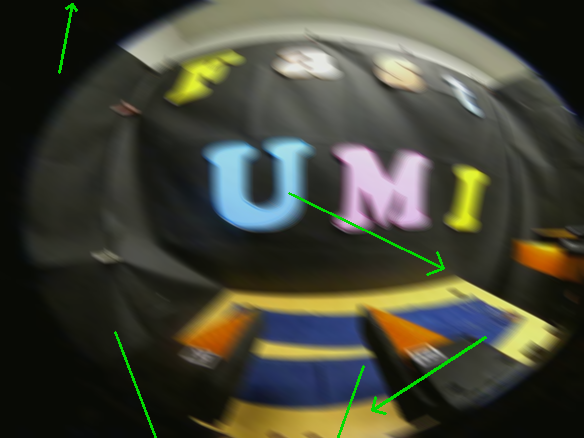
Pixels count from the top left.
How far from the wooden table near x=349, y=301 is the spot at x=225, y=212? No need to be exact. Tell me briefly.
About 56 centimeters, straight-line.
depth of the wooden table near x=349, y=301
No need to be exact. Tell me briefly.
63 centimeters.
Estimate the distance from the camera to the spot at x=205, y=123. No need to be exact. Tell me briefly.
Looks like 54 centimeters.
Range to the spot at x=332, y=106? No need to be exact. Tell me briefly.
52 centimeters.
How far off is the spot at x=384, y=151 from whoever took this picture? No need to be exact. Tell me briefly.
54 centimeters.
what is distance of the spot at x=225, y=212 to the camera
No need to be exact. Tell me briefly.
Roughly 60 centimeters.
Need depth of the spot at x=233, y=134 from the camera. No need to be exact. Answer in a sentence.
It's roughly 55 centimeters from the lens.
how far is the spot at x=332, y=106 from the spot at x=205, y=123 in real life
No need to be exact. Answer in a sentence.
I'd say 43 centimeters.
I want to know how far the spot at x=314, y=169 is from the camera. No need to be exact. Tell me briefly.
Maybe 56 centimeters.
